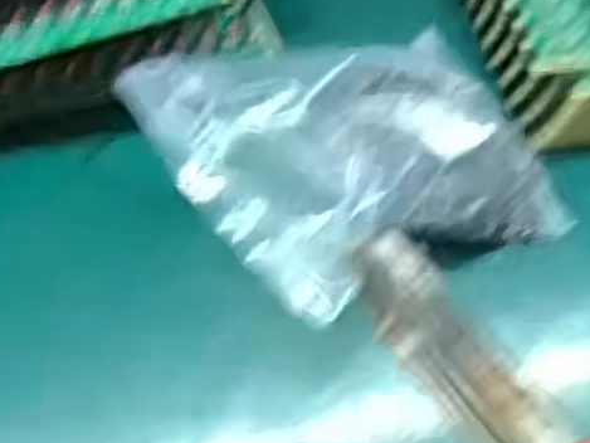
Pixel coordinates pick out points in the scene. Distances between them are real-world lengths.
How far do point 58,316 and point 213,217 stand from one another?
0.081 metres

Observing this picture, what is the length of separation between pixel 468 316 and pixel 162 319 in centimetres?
13.1

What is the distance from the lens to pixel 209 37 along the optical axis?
1.560 feet

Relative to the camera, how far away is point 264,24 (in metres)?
0.478

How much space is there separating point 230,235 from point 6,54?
0.134 metres

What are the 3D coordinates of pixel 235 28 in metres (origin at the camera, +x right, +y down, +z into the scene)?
(-0.029, -0.095, 0.479)

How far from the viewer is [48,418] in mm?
381

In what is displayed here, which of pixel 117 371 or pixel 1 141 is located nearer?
pixel 117 371

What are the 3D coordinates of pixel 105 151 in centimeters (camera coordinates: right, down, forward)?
(-8.6, -3.1, 44.5)

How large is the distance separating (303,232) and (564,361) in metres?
0.127

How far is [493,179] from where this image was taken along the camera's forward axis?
1.336 feet

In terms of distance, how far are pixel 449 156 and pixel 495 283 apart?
61mm

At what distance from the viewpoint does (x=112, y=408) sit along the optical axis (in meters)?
0.386

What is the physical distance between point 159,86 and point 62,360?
11.9 centimetres

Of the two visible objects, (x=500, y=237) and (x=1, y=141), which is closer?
(x=500, y=237)

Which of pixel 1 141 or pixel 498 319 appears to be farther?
pixel 1 141

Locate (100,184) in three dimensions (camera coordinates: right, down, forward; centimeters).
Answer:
(-8.6, -1.6, 43.1)

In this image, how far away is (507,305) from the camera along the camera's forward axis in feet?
1.339

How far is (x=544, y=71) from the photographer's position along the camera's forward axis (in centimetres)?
43.0

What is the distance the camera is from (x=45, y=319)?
1.314 ft

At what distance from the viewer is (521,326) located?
0.404m
